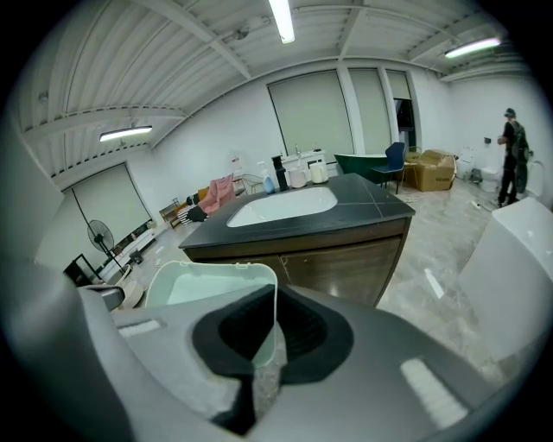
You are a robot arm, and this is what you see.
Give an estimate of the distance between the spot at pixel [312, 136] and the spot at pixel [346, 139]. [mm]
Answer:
812 mm.
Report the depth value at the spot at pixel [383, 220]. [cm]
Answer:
27.1 cm.
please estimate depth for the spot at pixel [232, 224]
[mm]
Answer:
521 mm.
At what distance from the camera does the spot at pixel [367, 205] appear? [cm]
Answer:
33.9 cm.
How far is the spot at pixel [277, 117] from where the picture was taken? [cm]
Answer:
246.9 cm.
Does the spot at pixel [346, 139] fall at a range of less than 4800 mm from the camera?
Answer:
Yep.
